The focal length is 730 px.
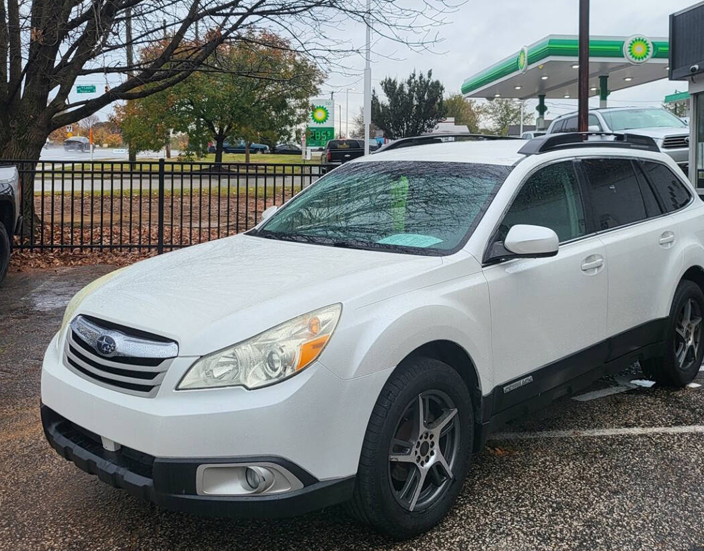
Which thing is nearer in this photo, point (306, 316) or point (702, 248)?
point (306, 316)

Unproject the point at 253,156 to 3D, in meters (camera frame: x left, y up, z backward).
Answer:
(8.21, 9.93, -60.60)

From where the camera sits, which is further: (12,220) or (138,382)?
(12,220)

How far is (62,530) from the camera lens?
128 inches

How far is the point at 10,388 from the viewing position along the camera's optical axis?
526 centimetres

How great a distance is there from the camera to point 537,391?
12.4ft

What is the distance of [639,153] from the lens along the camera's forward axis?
4932 millimetres

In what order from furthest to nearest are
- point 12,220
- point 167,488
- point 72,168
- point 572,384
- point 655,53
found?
point 655,53 → point 72,168 → point 12,220 → point 572,384 → point 167,488

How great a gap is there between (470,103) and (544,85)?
42.3 meters

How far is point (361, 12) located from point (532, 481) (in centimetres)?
885

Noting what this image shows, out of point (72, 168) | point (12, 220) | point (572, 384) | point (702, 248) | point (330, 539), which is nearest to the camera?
point (330, 539)

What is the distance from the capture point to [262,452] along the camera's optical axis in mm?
2644

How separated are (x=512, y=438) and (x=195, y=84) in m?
27.1

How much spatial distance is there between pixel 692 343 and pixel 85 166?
109 ft

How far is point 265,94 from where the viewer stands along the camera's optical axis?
32.7 m

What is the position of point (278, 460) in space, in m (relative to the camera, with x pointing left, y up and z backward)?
(0.27, -0.67, -2.65)

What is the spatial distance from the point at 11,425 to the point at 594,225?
3747 millimetres

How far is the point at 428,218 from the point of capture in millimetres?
3779

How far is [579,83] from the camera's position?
11.4 m

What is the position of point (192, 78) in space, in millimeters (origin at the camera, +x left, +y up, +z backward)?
(5961, 7389, -27275)

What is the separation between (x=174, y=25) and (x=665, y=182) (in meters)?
8.57

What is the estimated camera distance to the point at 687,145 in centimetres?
1326

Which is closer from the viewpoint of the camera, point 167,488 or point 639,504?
point 167,488
